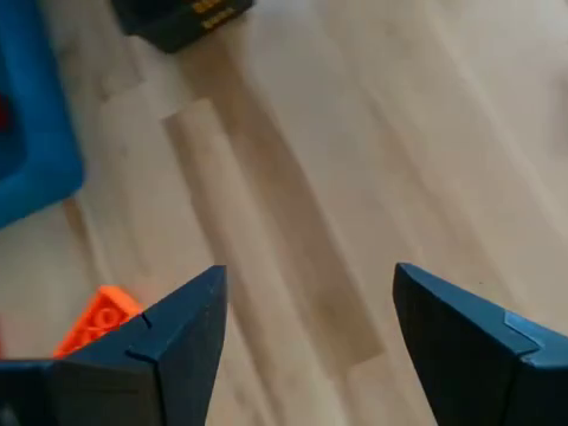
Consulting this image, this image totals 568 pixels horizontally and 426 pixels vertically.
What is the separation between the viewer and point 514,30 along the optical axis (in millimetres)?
281

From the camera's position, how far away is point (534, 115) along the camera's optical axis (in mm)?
268

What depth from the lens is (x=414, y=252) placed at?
263 millimetres

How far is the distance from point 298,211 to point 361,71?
0.388 ft

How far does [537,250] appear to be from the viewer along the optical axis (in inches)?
9.91

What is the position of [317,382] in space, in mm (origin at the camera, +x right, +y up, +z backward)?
(23, -114, -257)

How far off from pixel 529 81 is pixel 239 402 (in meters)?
0.304

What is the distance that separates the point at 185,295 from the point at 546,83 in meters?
0.299

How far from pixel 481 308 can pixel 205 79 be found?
0.289m

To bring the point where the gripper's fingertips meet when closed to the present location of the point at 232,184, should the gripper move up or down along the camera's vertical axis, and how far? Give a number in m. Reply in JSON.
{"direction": "up", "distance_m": 0.041}

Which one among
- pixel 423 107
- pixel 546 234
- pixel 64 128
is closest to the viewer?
pixel 546 234

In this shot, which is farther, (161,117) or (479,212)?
(161,117)

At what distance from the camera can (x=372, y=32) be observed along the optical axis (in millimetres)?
299

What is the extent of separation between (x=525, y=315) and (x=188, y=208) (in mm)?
243

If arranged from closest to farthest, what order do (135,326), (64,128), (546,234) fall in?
(135,326) → (546,234) → (64,128)

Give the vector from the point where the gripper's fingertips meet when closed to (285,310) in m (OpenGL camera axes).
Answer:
(-0.008, -0.050, -0.160)

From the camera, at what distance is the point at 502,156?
26.6cm

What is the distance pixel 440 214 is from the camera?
0.265 metres

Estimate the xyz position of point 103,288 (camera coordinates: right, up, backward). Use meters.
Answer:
(-0.129, -0.054, -0.270)

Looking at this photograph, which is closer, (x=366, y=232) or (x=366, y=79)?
(x=366, y=232)

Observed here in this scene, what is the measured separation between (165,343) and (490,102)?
288 millimetres

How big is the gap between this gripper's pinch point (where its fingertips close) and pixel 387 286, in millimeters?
167

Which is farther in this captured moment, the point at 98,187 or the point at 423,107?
the point at 98,187

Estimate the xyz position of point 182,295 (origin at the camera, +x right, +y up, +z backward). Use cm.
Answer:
(-2.2, -1.8, -8.3)

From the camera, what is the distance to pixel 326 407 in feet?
0.832

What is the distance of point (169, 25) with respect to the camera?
0.283m

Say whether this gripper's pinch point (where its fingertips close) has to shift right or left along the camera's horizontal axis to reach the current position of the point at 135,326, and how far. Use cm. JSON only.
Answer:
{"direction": "left", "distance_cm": 3.6}
